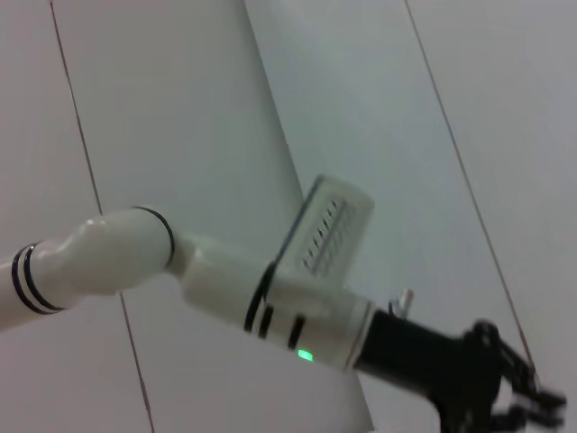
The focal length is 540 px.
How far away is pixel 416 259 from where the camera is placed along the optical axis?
0.837 meters

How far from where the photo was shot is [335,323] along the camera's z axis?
1.394 ft

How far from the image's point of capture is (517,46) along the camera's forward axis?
2.093 ft

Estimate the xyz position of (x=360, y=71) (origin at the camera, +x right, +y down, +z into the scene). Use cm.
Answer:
(10.7, -23.9, 89.6)

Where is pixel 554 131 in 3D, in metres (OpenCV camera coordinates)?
(0.287, -0.096, 0.611)

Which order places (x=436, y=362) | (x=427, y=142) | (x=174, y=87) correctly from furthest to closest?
(x=174, y=87)
(x=427, y=142)
(x=436, y=362)

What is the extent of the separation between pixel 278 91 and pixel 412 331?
79.9 centimetres

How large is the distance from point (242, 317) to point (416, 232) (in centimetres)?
46.3

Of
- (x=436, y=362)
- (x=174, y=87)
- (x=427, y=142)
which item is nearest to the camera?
(x=436, y=362)

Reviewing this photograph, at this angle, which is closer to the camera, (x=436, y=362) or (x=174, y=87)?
(x=436, y=362)

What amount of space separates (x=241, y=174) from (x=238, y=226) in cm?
10.7

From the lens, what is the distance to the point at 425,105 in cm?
77.8

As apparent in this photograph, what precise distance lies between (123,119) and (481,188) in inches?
25.47

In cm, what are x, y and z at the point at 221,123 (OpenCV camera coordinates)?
(-14.6, -18.9, 108.7)

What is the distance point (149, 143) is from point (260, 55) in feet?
1.038

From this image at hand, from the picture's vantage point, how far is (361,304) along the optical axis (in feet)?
1.411

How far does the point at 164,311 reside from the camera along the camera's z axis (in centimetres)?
96.2

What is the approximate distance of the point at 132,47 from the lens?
1.035 meters

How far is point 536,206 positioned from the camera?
2.110 feet

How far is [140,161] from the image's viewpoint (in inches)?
39.64

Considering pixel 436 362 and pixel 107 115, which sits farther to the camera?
pixel 107 115

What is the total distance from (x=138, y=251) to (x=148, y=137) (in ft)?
2.092
